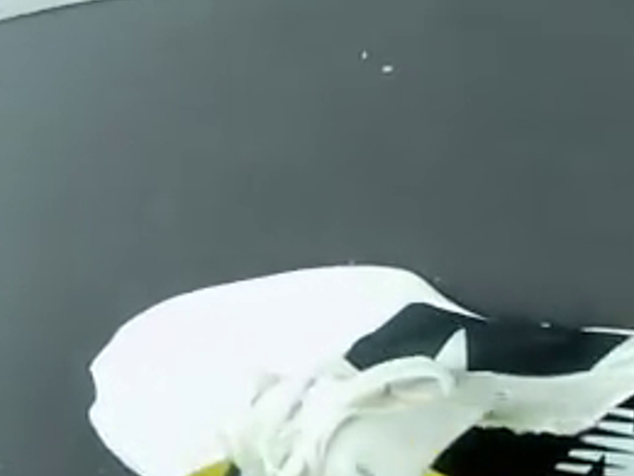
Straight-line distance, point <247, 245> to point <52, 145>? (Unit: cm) The distance from point <247, 245> to point <52, 145> is 14 cm.
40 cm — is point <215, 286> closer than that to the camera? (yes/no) yes
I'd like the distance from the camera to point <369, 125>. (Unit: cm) The camera sees point <369, 125> at a depth of 25 cm.
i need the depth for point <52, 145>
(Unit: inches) The camera is separated from point <52, 145> by 11 in.
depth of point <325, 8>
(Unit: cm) Point <325, 8> sits 26 cm from the camera.
